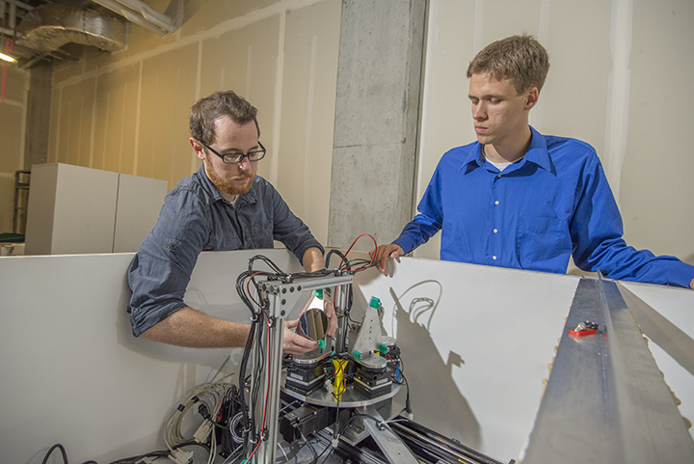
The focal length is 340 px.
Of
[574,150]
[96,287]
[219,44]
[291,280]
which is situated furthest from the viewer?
[219,44]

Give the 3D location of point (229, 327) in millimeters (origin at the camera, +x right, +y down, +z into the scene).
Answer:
(-401, 327, 1165)

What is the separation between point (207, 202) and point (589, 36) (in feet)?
7.07

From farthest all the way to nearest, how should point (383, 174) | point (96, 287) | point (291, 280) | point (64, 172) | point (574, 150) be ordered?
point (64, 172) > point (383, 174) > point (574, 150) > point (96, 287) > point (291, 280)

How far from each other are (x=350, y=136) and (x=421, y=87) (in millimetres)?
595

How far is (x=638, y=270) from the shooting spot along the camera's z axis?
3.61ft

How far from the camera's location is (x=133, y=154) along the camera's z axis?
4.40 m

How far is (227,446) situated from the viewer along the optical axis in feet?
4.09

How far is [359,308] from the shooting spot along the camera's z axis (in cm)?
154

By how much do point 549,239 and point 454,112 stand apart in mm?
1228

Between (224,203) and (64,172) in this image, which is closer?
(224,203)

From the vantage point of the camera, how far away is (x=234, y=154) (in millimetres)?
1433

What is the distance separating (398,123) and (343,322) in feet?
5.06

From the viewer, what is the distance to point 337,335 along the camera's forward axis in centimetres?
119

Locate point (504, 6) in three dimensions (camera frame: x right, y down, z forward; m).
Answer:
(0.95, -1.36, 2.05)

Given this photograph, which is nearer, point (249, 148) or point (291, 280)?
point (291, 280)

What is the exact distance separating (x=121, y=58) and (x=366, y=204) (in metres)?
4.47

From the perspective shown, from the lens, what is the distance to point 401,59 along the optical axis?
88.8 inches

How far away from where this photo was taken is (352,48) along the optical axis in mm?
2482

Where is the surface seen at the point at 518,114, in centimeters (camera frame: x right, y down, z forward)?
(65, -44, 129)

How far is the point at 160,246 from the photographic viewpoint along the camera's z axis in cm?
116

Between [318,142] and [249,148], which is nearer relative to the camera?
[249,148]

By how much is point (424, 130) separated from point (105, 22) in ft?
13.1
